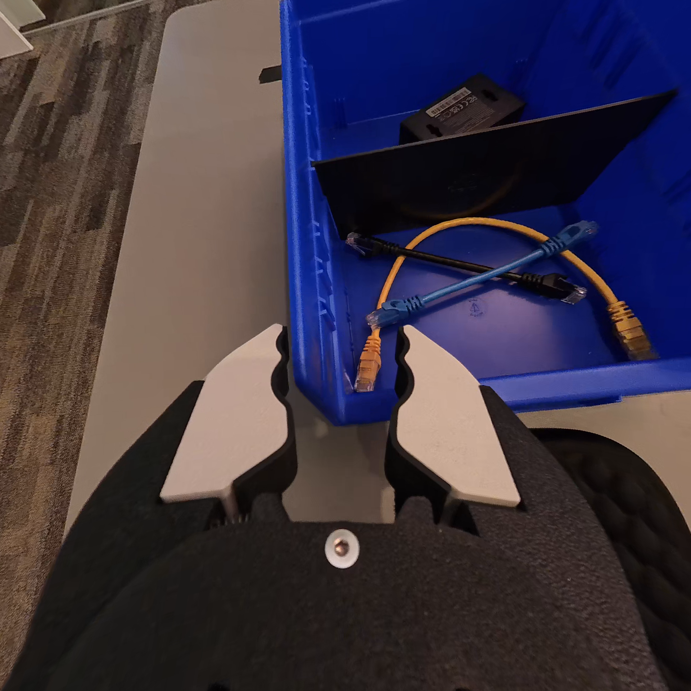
### what's the gap in depth from the surface at 170,103 to the surface at 141,99
123.2 cm

### whats closer to the camera the surface at 126,155 or the surface at 319,34
The surface at 319,34

### The surface at 174,0 is it farther from camera than the surface at 384,446? (Y/N)
Y

### depth of the surface at 46,405
108.0 cm

